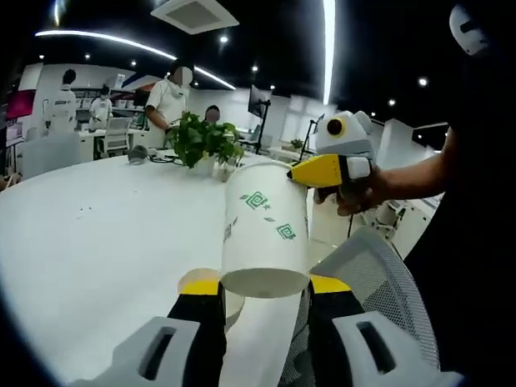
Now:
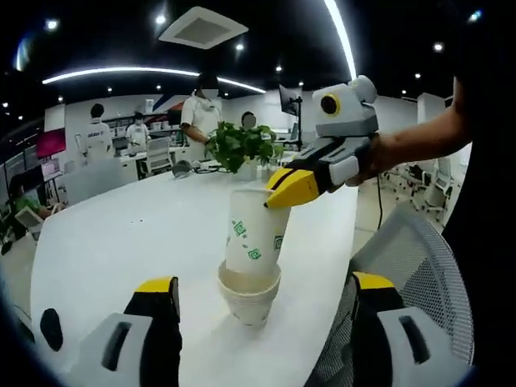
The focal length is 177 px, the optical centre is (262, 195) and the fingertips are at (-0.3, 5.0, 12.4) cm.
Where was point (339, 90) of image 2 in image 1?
[346, 117]
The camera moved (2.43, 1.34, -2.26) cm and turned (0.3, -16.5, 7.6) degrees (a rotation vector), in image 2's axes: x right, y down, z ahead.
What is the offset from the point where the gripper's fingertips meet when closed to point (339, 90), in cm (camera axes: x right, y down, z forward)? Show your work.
Match in image 1: (346, 117)
Lens distortion: too large to triangulate
Estimated depth ≈ 16.2 cm
Right of the camera ≈ 8.8 cm
Down from the camera ≈ -11.9 cm
Offset = (right, down, depth) - fingertips = (8.8, -11.9, 16.2) - (-0.3, 5.0, 12.4) = (9.1, -16.9, 3.8) cm
Would closing now pinch that exact spot? no
